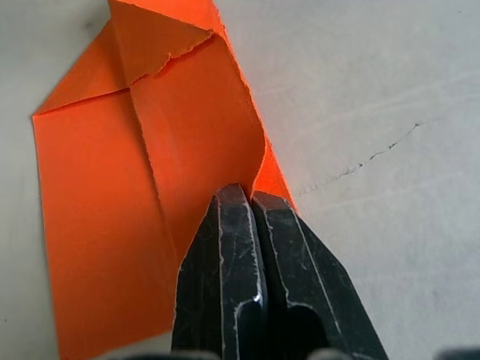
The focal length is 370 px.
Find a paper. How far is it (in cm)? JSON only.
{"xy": [151, 125], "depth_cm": 11.9}
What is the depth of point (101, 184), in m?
0.11
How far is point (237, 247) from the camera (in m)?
0.07
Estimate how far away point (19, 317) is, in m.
0.10
